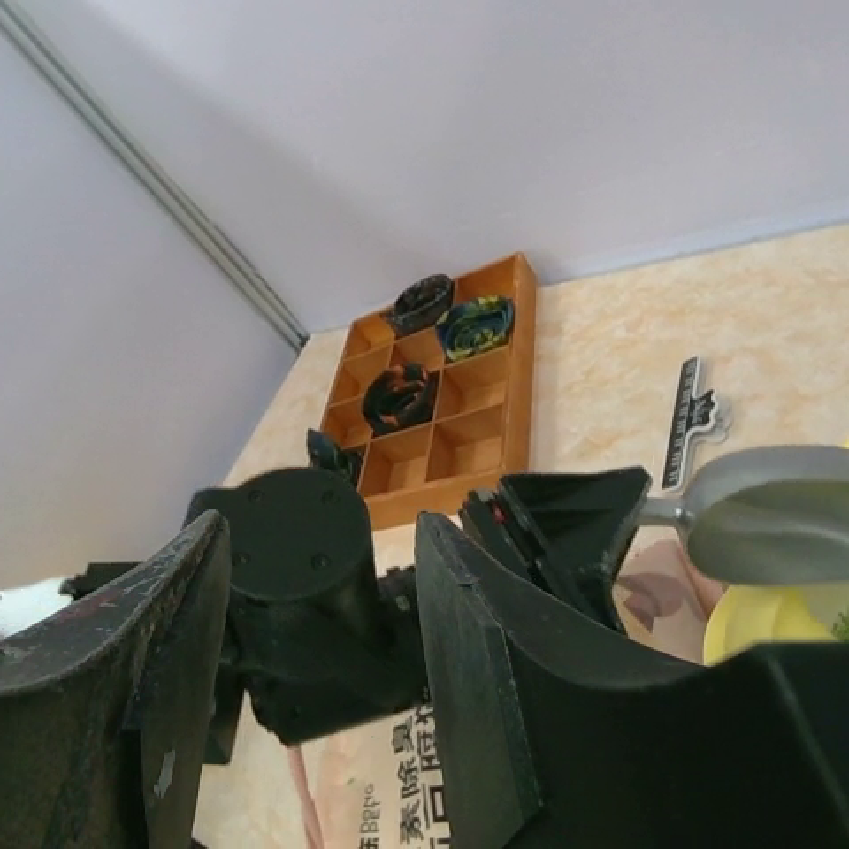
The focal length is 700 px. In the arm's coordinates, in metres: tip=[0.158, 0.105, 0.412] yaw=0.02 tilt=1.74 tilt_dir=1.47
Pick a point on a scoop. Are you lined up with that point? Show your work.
Scoop: at (786, 513)
Spot straight below the gripper: below the picture
Error right in the picture ≈ 0.105 m
Error up in the picture ≈ 0.122 m
Picture right, in the arm's axes = (cos(yaw), sin(yaw)) = (cos(0.02), sin(0.02)) = (1.000, 0.020)
Picture up, in the arm's axes = (-sin(yaw), cos(yaw)) = (-0.020, 1.000)
Move = error right * picture right + error up * picture up = 0.105 * (1.000, 0.020) + 0.122 * (-0.020, 1.000) = (0.103, 0.124) m
Target = tip + move = (0.158, 0.105) + (0.103, 0.124) = (0.261, 0.229) m
Length of the move = sqrt(0.103^2 + 0.124^2) = 0.161 m
Lined up (within 0.02 m)? 0.161 >= 0.02, so no
